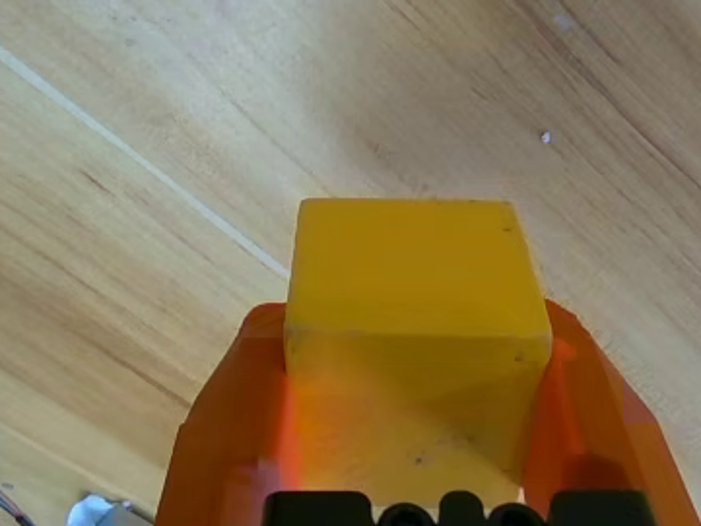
The yellow cube near (x=416, y=295) lies at roughly 124 mm from the camera.
The distance from the camera to the surface at (x=88, y=259) exceeds that to the surface at (x=317, y=45) by 33 mm.
Comparing the surface at (x=6, y=420) with the surface at (x=334, y=365), the object at greater depth is the surface at (x=6, y=420).
